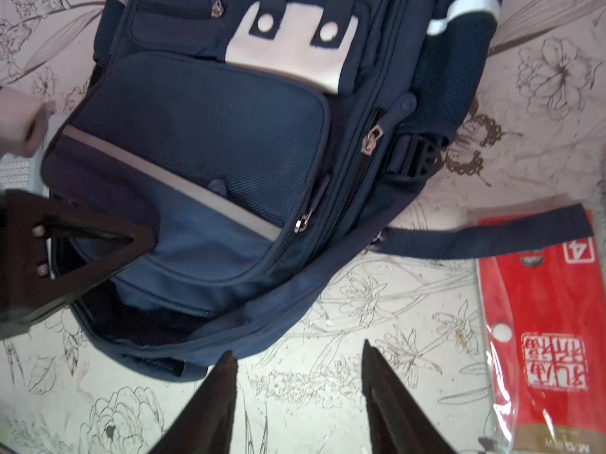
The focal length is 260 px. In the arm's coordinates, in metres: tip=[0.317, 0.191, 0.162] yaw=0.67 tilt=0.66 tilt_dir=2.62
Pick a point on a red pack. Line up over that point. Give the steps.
Red pack: pixel (559, 407)
Where the gripper would land: (347, 300)
Offset right in the image ≈ 0.150 m
Offset up in the image ≈ -0.063 m
Image right, in the arm's axes = (cos(yaw), sin(yaw)) = (cos(0.67), sin(0.67)) = (0.784, 0.621)
Image up, in the arm's axes = (-sin(yaw), cos(yaw)) = (-0.621, 0.784)
Move = offset right * image right + offset up * image up = 0.150 * (0.784, 0.621) + (-0.063) * (-0.621, 0.784) = (0.157, 0.044) m
Goal = tip + move = (0.317, 0.191) + (0.157, 0.044) = (0.474, 0.235) m
Length of the move = sqrt(0.157^2 + 0.044^2) = 0.163 m
Lined up before moving (within 0.02 m)? 0.163 >= 0.02, so no
